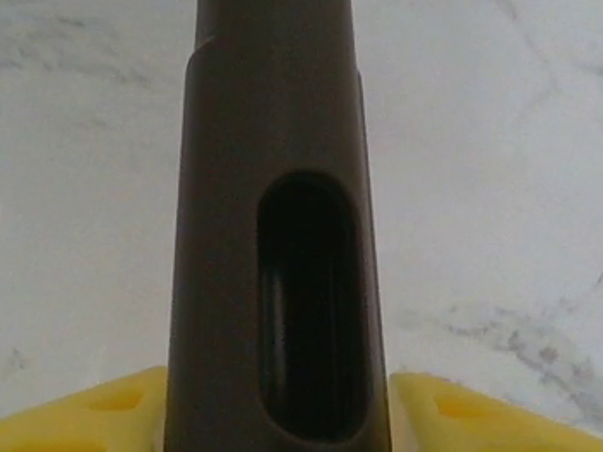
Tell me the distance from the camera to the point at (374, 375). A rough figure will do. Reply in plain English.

7 cm or so.

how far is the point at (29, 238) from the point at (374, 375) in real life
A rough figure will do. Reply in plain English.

Just about 11 cm.

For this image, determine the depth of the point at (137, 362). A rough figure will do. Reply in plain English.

15 cm from the camera.

